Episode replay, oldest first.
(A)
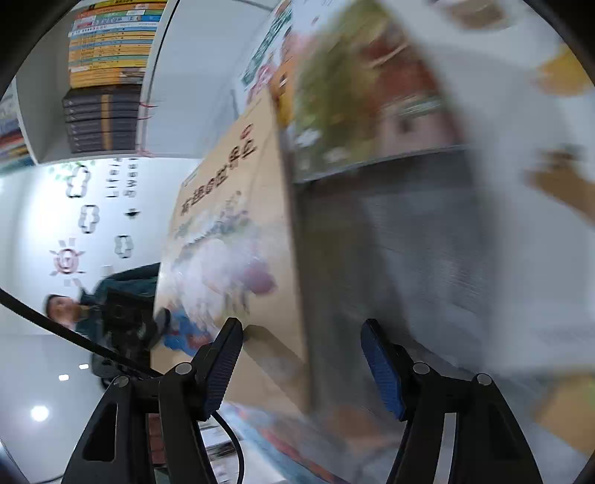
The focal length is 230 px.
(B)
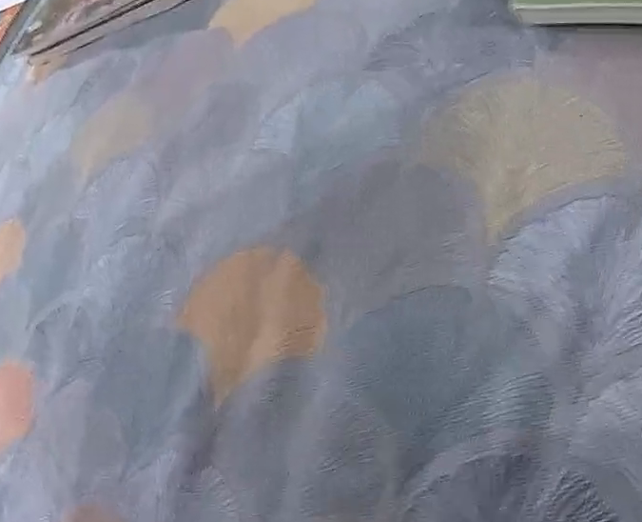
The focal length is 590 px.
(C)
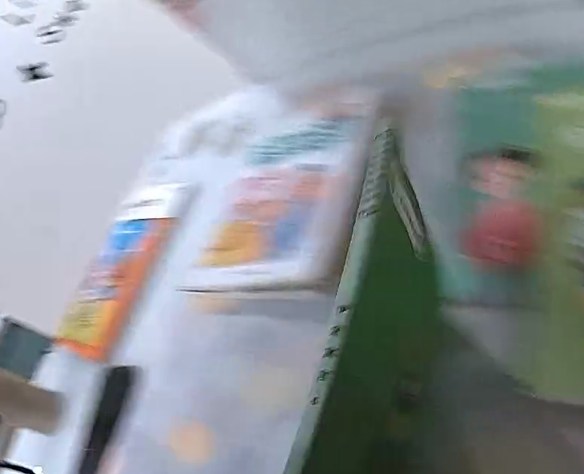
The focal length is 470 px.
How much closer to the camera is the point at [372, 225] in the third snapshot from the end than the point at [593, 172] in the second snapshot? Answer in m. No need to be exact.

0.02

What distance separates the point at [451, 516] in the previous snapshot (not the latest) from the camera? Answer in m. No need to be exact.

0.12

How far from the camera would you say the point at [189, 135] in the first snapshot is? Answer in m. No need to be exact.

0.50

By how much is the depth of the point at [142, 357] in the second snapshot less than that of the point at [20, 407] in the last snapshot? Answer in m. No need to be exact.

0.34

